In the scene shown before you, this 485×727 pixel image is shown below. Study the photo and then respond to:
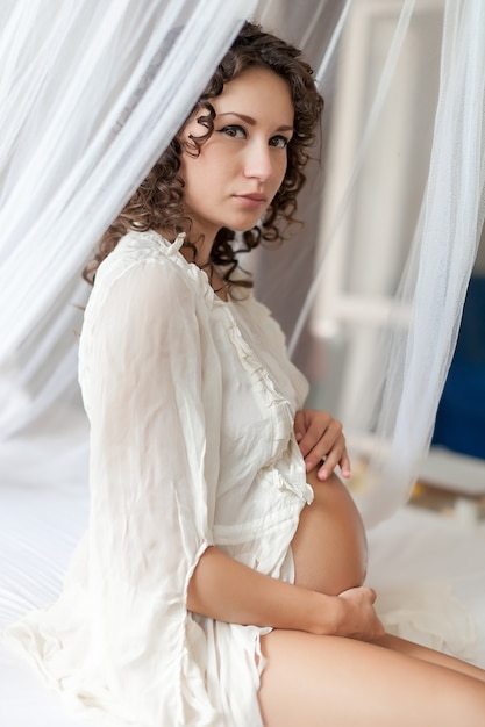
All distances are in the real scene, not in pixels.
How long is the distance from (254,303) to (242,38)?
1.65 feet

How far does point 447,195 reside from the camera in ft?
4.47

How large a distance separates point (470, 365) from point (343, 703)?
121 inches

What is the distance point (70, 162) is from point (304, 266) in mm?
951

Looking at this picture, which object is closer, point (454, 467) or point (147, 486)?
point (147, 486)

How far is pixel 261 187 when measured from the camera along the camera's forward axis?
1293 millimetres

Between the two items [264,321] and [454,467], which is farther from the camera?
[454,467]

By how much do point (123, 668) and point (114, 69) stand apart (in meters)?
0.80

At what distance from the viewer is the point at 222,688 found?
1115 millimetres

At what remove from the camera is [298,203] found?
6.51 ft

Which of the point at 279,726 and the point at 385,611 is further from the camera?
the point at 385,611

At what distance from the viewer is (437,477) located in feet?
10.3

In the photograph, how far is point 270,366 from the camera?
1400 mm

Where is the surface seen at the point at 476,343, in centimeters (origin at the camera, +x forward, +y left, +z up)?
(400, -106, 9)

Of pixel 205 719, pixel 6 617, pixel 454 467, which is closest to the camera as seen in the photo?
pixel 205 719

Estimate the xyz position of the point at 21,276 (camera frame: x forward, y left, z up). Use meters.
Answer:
(1.23, 0.31, 0.12)

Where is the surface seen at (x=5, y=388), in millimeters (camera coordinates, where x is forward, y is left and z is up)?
(1688, 454, -48)

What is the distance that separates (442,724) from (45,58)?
997 millimetres

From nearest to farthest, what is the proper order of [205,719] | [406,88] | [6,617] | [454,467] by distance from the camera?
[205,719]
[6,617]
[406,88]
[454,467]

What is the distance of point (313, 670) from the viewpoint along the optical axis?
1.11 meters

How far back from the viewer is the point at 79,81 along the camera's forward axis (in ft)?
3.92

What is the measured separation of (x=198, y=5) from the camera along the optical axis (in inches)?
46.6

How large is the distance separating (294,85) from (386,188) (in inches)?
85.1
